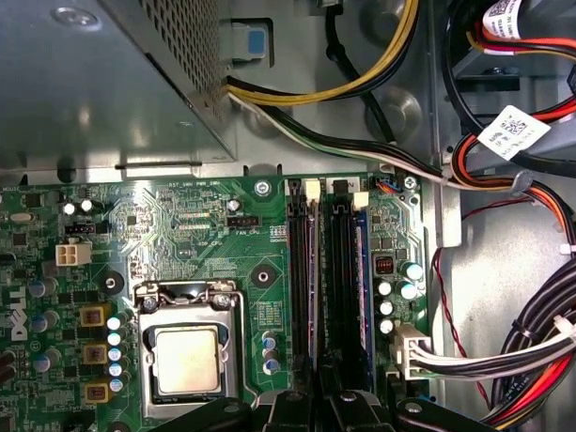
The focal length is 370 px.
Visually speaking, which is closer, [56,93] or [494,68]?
[56,93]

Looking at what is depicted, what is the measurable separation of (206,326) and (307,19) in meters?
0.165

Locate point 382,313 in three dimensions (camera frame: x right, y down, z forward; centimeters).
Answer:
(4.4, 4.5, 17.1)

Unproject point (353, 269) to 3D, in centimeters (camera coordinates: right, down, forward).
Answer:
(3.0, 2.4, 16.7)

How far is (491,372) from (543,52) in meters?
0.113

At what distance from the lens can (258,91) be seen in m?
0.167

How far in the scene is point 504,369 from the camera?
0.134 metres

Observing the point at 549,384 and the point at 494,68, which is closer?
the point at 549,384

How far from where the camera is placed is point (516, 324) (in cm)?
14.4

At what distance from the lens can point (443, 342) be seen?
0.635 ft

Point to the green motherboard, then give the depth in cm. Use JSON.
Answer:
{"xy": [180, 217], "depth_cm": 18.4}

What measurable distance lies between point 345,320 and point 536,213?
4.82 inches

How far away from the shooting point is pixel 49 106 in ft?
0.314

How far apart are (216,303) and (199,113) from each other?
101 mm

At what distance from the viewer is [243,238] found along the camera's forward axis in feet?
0.602

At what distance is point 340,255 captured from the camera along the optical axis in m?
0.175

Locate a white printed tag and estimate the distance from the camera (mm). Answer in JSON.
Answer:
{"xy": [514, 132], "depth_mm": 111}

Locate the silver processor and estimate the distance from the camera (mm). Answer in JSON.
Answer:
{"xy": [188, 361], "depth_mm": 176}

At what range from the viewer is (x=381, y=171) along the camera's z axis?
0.602ft

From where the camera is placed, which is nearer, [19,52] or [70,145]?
[19,52]
